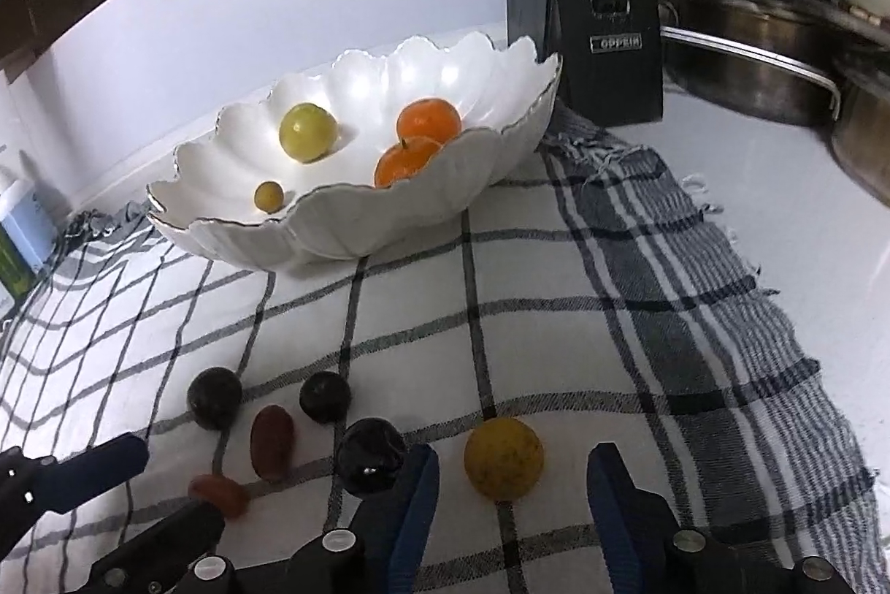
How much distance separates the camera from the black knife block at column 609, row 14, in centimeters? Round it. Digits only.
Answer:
25
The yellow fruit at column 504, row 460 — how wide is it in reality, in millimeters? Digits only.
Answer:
27
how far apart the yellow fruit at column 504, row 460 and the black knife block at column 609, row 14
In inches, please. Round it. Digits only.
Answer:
12
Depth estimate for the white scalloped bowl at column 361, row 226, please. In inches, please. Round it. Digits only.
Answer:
7
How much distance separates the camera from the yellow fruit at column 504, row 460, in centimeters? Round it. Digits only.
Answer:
14
